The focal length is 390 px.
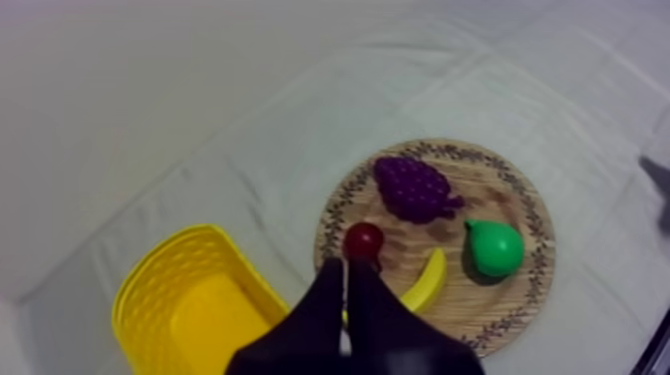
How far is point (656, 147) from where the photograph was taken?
1.638 ft

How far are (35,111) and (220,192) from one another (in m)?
0.336

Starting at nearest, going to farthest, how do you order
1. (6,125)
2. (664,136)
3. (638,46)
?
(6,125) < (664,136) < (638,46)

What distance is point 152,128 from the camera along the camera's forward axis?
59.1 cm

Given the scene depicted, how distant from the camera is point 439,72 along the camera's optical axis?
2.141ft

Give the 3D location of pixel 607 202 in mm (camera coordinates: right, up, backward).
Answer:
(412, -18, -475)

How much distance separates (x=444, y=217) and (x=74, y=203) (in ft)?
1.992

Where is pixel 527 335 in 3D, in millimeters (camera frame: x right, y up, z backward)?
(242, -181, -415)

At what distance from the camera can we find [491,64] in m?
0.645

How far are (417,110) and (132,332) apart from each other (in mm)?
542

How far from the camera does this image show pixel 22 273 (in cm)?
54.7

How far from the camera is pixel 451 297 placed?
460 millimetres

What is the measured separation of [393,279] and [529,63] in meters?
0.484

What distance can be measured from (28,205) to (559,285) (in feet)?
2.705

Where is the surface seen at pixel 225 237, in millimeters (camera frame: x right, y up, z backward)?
(-127, -55, -436)

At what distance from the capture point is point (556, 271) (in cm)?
44.6

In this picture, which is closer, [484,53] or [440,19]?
[484,53]

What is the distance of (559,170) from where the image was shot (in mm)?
517

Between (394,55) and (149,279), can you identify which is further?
(394,55)

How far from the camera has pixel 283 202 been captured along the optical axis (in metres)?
0.572

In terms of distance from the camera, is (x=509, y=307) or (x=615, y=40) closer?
(x=509, y=307)

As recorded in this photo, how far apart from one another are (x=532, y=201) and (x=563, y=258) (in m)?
0.093

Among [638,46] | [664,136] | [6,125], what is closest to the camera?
[6,125]
